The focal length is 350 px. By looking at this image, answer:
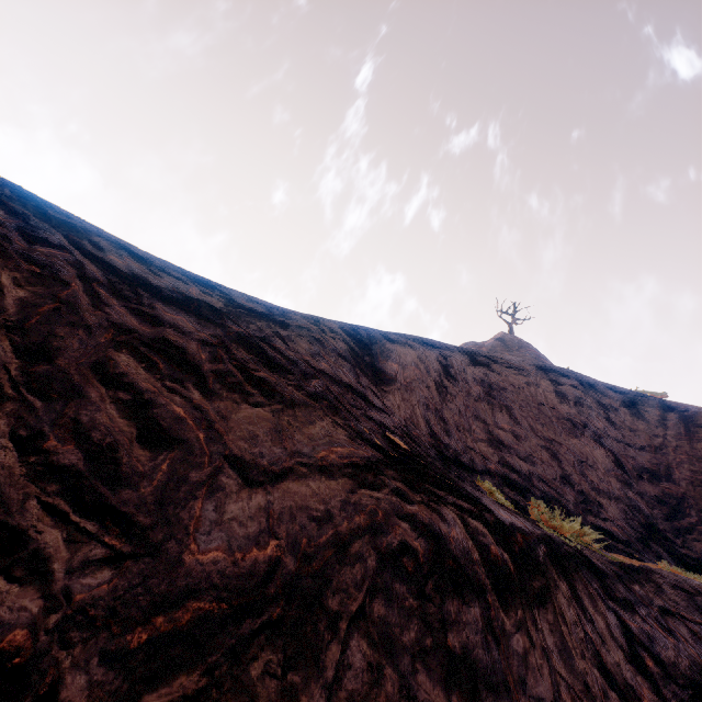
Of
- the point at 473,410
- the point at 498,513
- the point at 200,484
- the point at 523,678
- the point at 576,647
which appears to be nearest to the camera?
the point at 200,484

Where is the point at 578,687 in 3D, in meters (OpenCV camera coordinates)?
(1.82, 2.68, 2.80)

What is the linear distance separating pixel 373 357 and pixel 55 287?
539cm

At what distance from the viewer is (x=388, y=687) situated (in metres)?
1.94

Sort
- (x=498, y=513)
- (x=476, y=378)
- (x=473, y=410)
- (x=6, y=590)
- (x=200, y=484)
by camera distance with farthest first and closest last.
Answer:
(x=476, y=378), (x=473, y=410), (x=498, y=513), (x=200, y=484), (x=6, y=590)

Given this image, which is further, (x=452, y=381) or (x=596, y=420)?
(x=596, y=420)

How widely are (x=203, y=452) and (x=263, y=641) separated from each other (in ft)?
4.02

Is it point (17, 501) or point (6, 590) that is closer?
point (6, 590)

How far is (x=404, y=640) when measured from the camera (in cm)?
218

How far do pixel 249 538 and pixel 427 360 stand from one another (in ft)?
23.8

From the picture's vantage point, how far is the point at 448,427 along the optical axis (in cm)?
784

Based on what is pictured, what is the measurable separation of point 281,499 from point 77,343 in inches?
73.8

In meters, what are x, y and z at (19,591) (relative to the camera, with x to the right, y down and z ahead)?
(-1.33, 0.97, 1.41)

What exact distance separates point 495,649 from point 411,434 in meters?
3.66

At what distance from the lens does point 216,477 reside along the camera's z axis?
243cm

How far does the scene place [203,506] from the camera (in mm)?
2207

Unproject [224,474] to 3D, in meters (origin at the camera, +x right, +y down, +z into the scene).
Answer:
(-0.90, 0.88, 2.49)

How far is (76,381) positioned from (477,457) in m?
7.21

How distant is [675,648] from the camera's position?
12.4ft

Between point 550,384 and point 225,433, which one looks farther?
point 550,384

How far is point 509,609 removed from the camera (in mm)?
2842

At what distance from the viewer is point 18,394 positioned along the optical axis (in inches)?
79.2

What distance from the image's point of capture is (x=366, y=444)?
3879 mm
